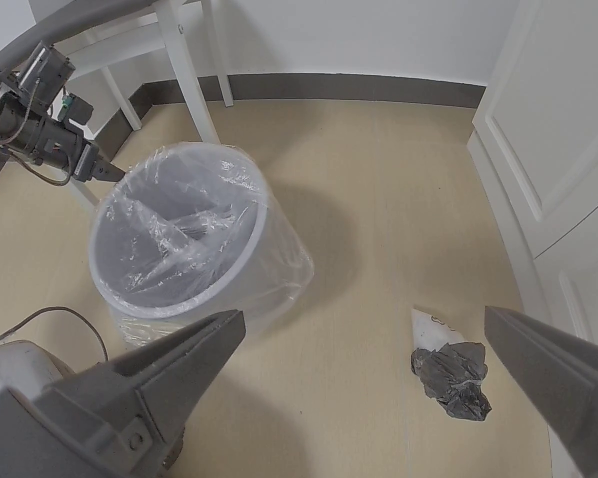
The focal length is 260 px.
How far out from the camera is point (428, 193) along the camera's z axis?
0.547 meters

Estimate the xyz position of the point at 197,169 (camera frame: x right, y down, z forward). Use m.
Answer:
(-0.142, -0.091, 0.347)

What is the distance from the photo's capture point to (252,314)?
304 millimetres

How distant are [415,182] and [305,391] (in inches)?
19.48

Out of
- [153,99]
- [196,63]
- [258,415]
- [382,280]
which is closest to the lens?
[258,415]

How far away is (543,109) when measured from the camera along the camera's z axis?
26.9cm

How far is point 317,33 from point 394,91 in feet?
1.003

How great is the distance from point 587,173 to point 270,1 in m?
0.787

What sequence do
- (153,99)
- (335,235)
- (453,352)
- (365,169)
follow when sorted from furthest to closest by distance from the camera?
(153,99)
(365,169)
(335,235)
(453,352)

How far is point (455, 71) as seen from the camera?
1.916ft

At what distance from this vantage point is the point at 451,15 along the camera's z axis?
1.442ft

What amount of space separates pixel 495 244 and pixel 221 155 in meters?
0.557

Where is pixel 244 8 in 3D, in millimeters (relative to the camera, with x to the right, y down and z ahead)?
(-184, -595, 530)

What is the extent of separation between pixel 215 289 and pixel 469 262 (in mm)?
467

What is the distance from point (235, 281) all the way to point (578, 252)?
1.480 ft

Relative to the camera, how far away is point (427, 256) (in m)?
0.478

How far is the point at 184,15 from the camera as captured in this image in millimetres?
556

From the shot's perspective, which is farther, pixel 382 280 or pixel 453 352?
pixel 382 280

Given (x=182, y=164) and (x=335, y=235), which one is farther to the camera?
(x=335, y=235)

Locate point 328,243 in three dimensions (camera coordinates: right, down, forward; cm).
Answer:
(5.9, 1.1, 52.0)

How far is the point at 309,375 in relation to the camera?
0.414 meters

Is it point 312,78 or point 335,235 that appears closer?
point 335,235

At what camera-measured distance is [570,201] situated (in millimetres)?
247
